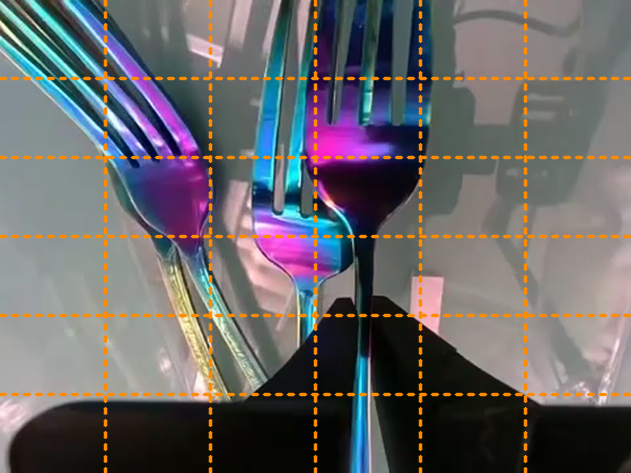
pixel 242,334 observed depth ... 14 centimeters
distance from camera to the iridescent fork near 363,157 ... 9 centimeters
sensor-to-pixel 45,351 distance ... 16 centimeters
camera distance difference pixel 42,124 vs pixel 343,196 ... 2 centimeters
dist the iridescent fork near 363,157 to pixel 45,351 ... 15 centimeters
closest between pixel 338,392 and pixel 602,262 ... Pixel 338,392
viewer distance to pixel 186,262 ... 13 centimeters
